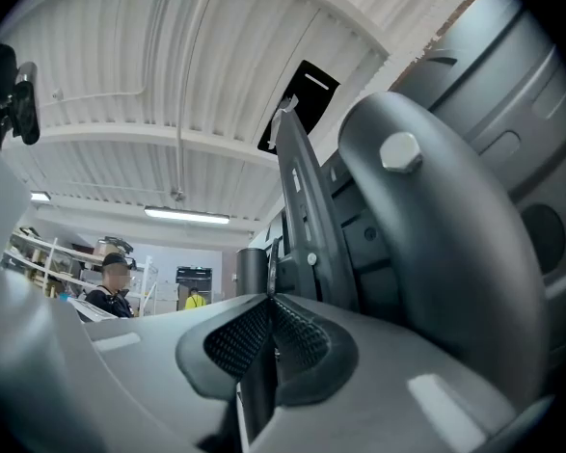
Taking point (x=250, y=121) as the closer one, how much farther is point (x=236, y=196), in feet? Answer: 2.9
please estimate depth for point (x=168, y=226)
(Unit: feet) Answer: 7.4
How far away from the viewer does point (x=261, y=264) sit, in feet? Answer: 0.6
